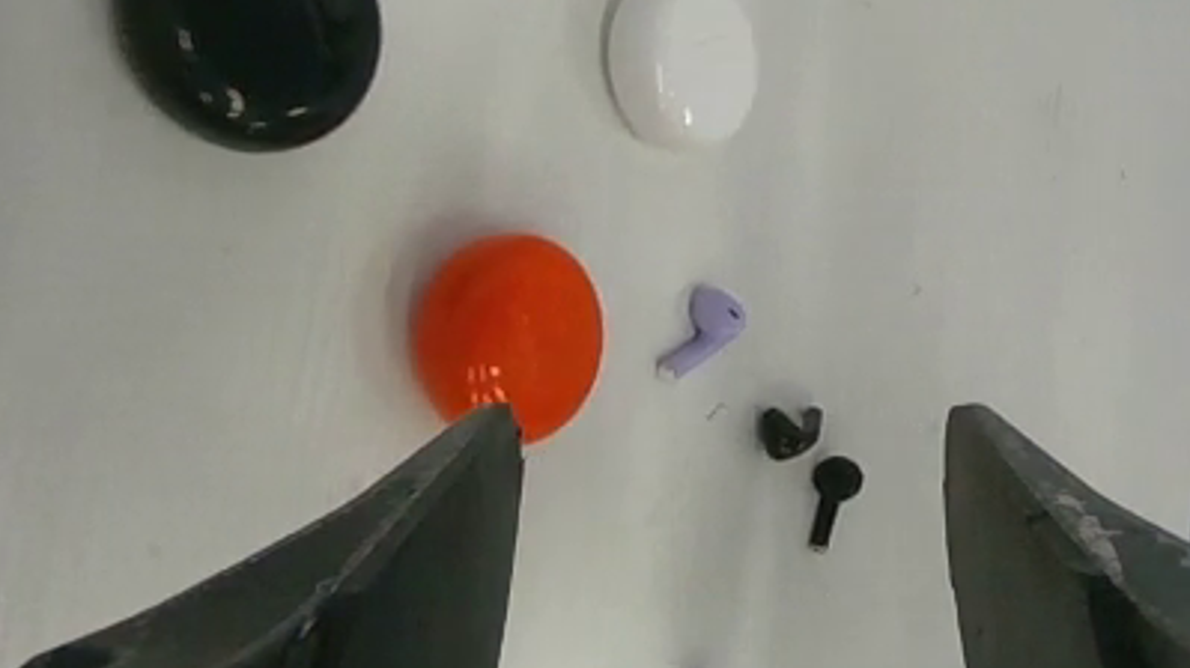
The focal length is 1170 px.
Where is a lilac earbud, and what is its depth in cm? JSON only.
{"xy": [717, 314], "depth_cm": 33.1}
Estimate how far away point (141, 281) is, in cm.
21.0
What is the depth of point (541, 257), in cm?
26.5
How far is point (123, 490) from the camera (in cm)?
20.9
